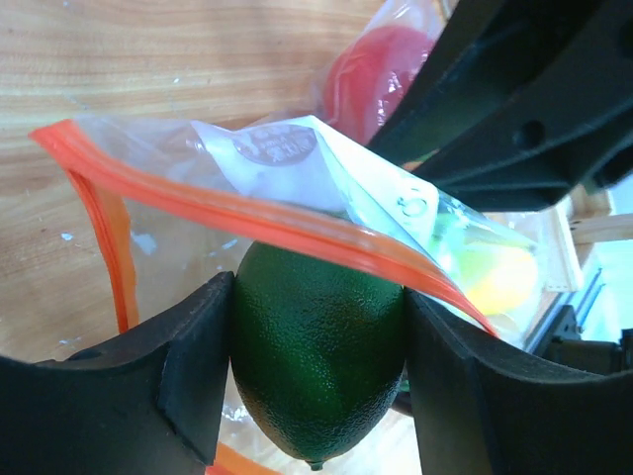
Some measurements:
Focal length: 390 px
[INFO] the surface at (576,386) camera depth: 4.6 centimeters
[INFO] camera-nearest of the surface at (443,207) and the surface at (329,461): The surface at (443,207)
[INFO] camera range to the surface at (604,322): 64.6 centimeters
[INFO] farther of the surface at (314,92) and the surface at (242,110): The surface at (314,92)
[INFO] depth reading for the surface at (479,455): 7.4 centimeters
